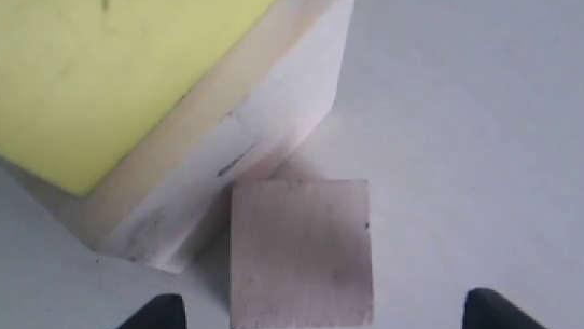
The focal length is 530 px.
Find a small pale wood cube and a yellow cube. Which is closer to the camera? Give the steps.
Small pale wood cube: at (302, 265), depth ≈ 14.2 cm
Yellow cube: at (96, 36), depth ≈ 7.4 cm
Comparison: 7.4 < 14.2
Closer: yellow cube
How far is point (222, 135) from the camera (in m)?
0.116
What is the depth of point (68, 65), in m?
0.073
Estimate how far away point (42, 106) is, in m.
0.075
